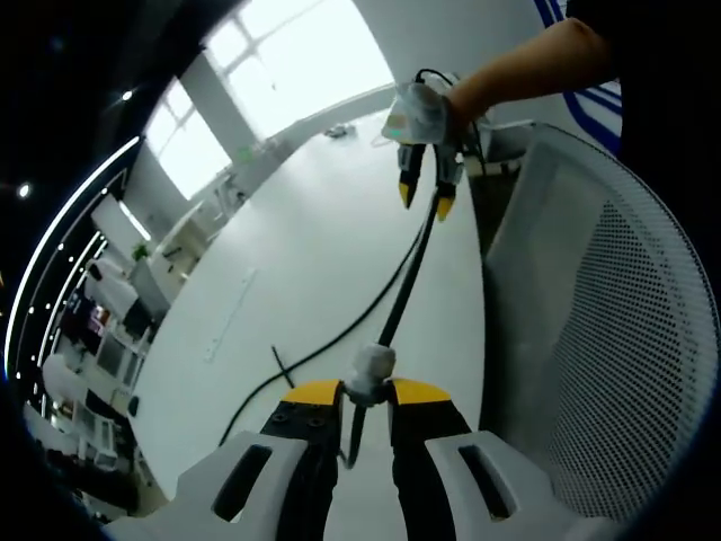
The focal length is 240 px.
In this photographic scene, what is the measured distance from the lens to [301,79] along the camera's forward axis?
171.1cm

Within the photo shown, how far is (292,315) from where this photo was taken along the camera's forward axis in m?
0.453

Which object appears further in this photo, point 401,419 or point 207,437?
point 207,437

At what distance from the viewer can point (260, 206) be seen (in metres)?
1.044

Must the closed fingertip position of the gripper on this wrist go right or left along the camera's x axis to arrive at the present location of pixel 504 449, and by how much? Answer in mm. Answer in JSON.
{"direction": "right", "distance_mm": 35}

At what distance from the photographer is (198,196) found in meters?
3.027

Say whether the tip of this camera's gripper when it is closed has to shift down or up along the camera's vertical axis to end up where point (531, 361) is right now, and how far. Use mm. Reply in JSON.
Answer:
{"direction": "down", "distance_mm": 43}

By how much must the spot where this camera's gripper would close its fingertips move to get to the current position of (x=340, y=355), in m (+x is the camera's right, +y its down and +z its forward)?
(-0.040, 0.068, 0.235)

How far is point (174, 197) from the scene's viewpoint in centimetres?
310.1

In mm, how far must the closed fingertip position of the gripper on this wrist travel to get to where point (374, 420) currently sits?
198

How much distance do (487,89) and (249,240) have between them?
857 millimetres

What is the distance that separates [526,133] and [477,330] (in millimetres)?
1242

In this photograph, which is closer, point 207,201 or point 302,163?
point 302,163

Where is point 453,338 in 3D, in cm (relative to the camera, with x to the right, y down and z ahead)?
(11.9, 8.8, 29.6)

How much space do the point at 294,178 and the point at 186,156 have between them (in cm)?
296.0

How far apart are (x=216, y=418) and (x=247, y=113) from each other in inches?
112.63

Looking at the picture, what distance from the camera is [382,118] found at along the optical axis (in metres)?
1.312

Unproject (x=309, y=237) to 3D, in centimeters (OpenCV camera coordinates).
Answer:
(-14.9, -9.6, 62.5)

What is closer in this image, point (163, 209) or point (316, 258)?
point (316, 258)

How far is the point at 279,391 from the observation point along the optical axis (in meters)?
0.346

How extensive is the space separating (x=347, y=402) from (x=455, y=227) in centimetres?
35.9

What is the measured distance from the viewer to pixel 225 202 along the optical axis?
69.78 inches

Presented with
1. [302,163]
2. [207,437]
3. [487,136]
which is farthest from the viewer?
[302,163]

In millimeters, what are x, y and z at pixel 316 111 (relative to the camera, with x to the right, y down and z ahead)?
(-492, -1642, 1978)

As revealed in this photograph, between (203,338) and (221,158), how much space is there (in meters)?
3.007

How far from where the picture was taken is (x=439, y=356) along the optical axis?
0.288 m

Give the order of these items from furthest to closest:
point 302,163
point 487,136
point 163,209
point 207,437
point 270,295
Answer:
1. point 163,209
2. point 302,163
3. point 487,136
4. point 270,295
5. point 207,437
